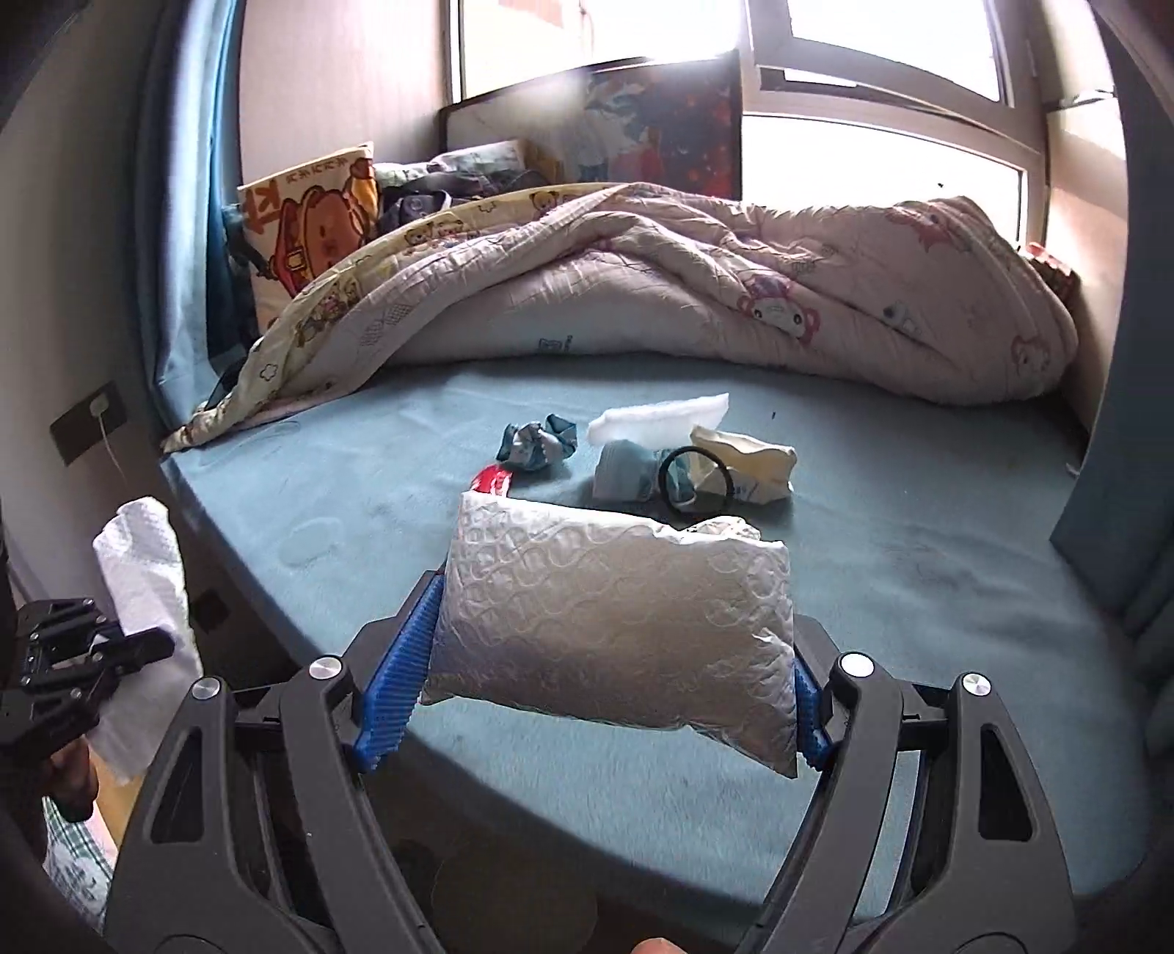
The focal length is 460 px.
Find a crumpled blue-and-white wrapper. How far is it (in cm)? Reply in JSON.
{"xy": [536, 445], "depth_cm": 36.4}
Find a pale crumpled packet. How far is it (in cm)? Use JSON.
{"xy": [749, 467], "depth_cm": 31.4}
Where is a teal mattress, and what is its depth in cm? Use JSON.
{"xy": [918, 588], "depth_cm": 23.4}
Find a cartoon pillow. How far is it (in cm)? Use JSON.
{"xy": [309, 221], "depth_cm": 57.4}
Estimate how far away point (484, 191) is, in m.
0.713
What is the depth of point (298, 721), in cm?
5.6
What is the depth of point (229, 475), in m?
0.404
